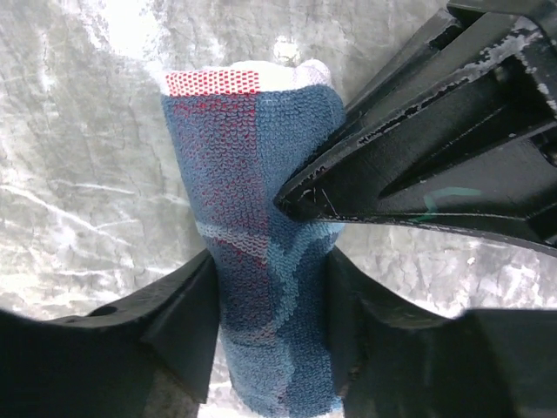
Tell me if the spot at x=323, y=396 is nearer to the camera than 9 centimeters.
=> No.
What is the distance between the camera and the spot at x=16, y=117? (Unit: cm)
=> Its depth is about 13 centimeters.
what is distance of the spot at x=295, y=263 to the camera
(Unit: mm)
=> Roughly 122 millimeters.
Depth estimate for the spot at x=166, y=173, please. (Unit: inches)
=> It's about 6 inches away.
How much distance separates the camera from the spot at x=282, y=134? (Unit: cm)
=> About 10 centimeters from the camera.
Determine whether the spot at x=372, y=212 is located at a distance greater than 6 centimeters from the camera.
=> Yes.
